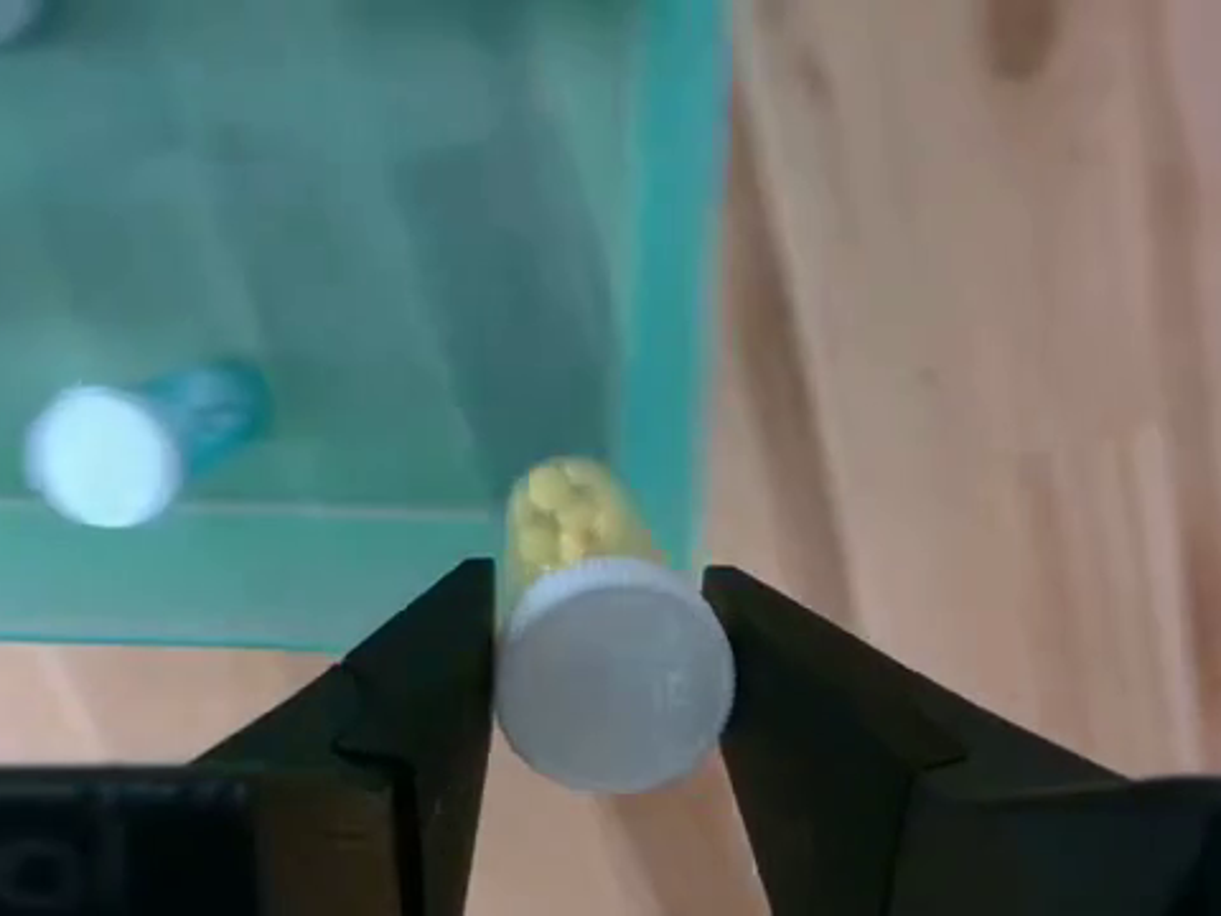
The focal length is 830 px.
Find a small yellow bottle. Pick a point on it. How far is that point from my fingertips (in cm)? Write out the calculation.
Where the fingertips would meet: at (611, 608), depth ~ 11.0 cm
Small yellow bottle: at (616, 652), depth ~ 8.6 cm
Ahead = object depth - fingertip depth = 8.6 - 11.0 = -2.4 cm
Right of the fingertips ~ -0.2 cm
Down from the fingertips ~ 0.0 cm
Total distance = sqrt(ahead**2 + right**2 + down**2) = sqrt((-2.4)**2 + (-0.2)**2 + 0.0**2) = 2.4 cm
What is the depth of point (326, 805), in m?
0.049
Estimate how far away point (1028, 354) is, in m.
0.213
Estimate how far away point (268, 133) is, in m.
0.201
